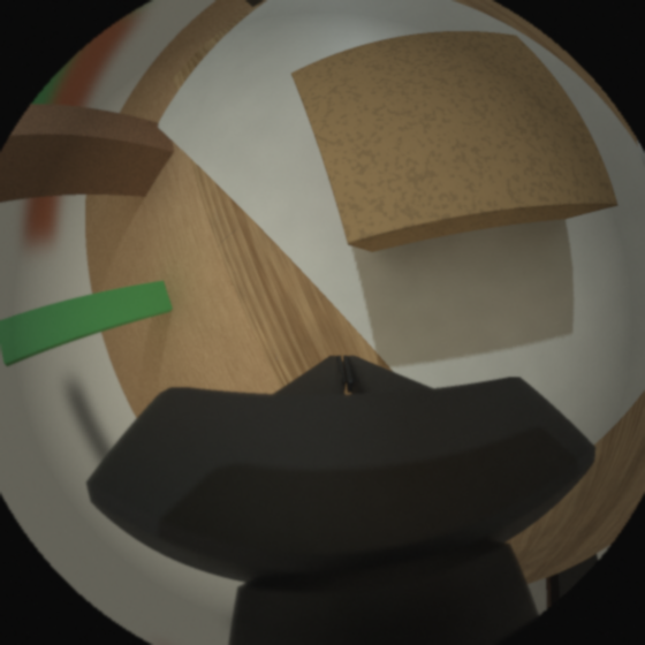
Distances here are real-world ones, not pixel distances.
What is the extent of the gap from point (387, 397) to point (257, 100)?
24.3cm

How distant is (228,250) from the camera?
0.175 m

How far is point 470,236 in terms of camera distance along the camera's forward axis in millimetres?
105

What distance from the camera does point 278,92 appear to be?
0.120 m

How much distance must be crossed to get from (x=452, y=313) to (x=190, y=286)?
1364 mm

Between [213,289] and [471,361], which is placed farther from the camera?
[213,289]

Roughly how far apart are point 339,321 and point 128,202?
2532 millimetres

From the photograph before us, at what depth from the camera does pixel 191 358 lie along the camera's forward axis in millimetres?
1331

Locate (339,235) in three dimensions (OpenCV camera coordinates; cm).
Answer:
(1.1, -5.5, 13.7)

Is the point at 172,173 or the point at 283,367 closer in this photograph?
the point at 283,367

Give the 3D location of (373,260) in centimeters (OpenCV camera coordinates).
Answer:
(3.1, -3.8, 13.2)

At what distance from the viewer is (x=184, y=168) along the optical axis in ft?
3.288

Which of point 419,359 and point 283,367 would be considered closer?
point 419,359

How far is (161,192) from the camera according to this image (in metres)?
1.135

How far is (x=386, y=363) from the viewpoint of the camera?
14.5cm

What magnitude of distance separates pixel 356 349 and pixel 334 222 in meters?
0.085

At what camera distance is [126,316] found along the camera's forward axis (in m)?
0.981
